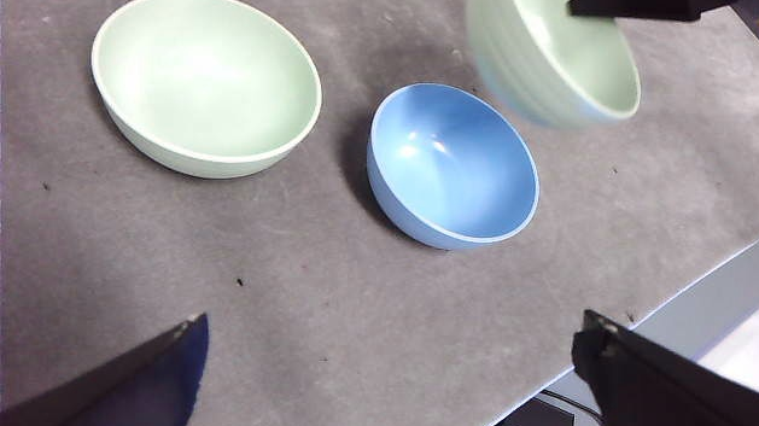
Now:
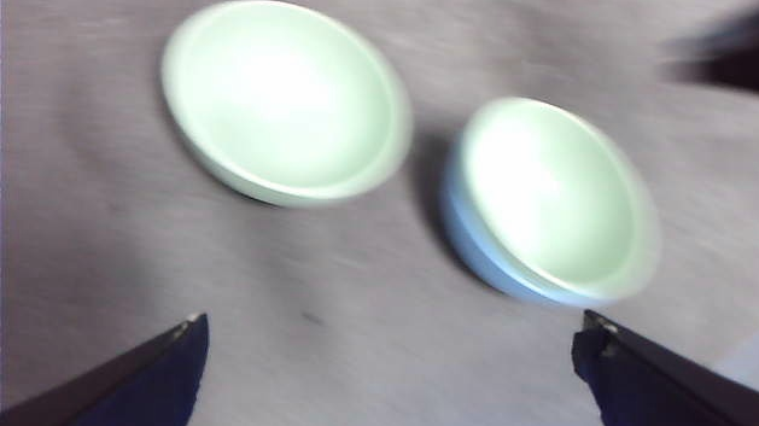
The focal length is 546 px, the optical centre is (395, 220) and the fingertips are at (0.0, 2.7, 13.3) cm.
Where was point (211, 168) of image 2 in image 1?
[143, 147]
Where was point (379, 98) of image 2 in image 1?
[304, 76]
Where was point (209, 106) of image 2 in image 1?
[140, 91]
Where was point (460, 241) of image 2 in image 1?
[386, 204]
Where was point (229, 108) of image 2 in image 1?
[161, 93]
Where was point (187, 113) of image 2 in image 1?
[119, 98]
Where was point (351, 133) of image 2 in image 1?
[280, 110]
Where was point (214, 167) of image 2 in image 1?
[146, 146]
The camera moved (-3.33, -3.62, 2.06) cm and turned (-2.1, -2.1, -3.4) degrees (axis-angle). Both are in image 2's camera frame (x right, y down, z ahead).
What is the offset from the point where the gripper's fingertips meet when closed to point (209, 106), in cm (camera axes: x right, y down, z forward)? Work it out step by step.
In image 1: (140, 91)
Lens distortion: small
Corrected for the turn = (140, 91) rotated by (2.1, 2.1, 3.4) degrees = (170, 58)
Disparity in y = 58 − 106 = -48 px
Pixels from centre = 58 − 220 = -162 px
Depth = (focal length × move down − pixels from centre × move ahead) ÷ disparity = (546 × (-3.62) − (-162) × 2.06) ÷ (-48) = (-1976.52 − (-333.72)) ÷ (-48) = -1642.8 ÷ (-48) = 34.2 cm
Right of the camera = (x − centre x) × depth ÷ focal length = (209 − 395) × 34.2 ÷ 546 = -11.7 cm
Down from the camera = (y − centre y) × depth ÷ focal length = (106 − 220) × 34.2 ÷ 546 = -7.1 cm
Offset = (right, down, depth) − fingertips = (-11.7, -7.1, 34.2) − (0.0, 2.7, 13.3) = (-11.7, -9.8, 20.9) cm
Is that point where the fingertips would close? no
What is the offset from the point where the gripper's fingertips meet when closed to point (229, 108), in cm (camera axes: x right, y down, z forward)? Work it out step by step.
In image 1: (161, 93)
Lens distortion: small
Corrected for the turn = (161, 93) rotated by (2.1, 2.1, 3.4) degrees = (191, 61)
Disparity in y = 61 − 108 = -47 px
Pixels from centre = 61 − 220 = -159 px
Depth = (focal length × move down − pixels from centre × move ahead) ÷ disparity = (546 × (-3.62) − (-159) × 2.06) ÷ (-47) = (-1976.52 − (-327.54)) ÷ (-47) = -1648.98 ÷ (-47) = 35.1 cm
Right of the camera = (x − centre x) × depth ÷ focal length = (229 − 395) × 35.1 ÷ 546 = -10.7 cm
Down from the camera = (y − centre y) × depth ÷ focal length = (108 − 220) × 35.1 ÷ 546 = -7.2 cm
Offset = (right, down, depth) − fingertips = (-10.7, -7.2, 35.1) − (0.0, 2.7, 13.3) = (-10.7, -9.9, 21.8) cm
Is that point where the fingertips would close? no
